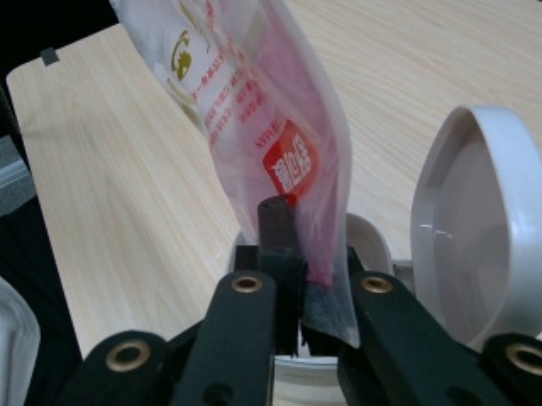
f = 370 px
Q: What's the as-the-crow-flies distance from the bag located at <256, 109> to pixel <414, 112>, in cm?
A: Around 30 cm.
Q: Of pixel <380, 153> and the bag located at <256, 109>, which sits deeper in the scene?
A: Pixel <380, 153>.
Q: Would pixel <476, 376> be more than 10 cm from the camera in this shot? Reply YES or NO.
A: NO.
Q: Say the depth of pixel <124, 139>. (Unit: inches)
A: Around 16 in.
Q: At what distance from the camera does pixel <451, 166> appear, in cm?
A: Around 14 cm.
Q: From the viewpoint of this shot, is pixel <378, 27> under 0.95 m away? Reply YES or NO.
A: YES.
